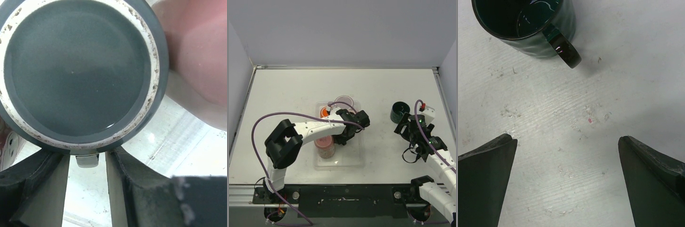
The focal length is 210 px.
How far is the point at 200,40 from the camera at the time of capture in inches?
3.40

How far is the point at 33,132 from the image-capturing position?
0.092 m

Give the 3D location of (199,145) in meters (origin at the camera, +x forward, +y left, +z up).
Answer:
(0.216, -0.087, -0.032)

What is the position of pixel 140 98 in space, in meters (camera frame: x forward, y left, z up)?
(0.095, -0.012, 0.007)

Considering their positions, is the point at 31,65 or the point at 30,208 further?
the point at 31,65

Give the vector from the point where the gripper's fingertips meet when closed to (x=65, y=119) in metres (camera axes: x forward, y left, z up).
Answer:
(-0.054, 0.002, 0.016)

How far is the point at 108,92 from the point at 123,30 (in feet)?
0.088

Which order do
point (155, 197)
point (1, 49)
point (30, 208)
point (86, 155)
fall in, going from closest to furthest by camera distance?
point (155, 197), point (30, 208), point (1, 49), point (86, 155)

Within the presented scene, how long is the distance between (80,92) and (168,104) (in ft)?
0.403

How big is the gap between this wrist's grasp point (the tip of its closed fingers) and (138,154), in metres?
0.082

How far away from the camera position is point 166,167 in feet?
0.730

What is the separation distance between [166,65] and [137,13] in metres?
0.026

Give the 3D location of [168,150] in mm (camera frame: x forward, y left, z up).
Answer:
(214, -55, -37)

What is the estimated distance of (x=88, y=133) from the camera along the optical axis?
0.319 feet

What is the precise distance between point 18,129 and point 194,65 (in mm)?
84

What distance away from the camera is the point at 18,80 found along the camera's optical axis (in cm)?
8.7

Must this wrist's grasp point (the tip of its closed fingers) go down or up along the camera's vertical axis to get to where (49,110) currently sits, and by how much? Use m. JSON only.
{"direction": "up", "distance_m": 0.020}

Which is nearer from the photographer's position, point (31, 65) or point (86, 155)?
point (31, 65)

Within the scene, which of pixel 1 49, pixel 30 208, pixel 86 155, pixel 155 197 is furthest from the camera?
pixel 86 155

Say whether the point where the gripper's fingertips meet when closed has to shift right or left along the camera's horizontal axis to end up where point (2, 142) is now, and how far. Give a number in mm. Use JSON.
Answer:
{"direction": "left", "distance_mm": 40}

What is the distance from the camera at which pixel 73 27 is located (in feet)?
0.270

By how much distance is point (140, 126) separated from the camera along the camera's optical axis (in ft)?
0.332

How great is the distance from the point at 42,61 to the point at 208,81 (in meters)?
0.068

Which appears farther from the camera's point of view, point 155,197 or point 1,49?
point 1,49

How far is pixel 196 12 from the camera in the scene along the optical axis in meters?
0.093

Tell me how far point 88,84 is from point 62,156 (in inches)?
1.83

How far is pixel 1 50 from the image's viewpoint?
0.080 m
